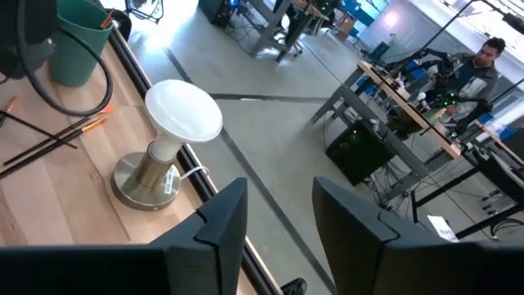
The approach-axis offset between the TCP and the dark stick at pixel (15, 159) is 20.3 cm.
The thin brush shaft at pixel (77, 132) is located 40.4 cm from the end effector's fingertips.
Taken left-right from the claw, the dark stick at pixel (15, 159) is located 31.4 cm left.
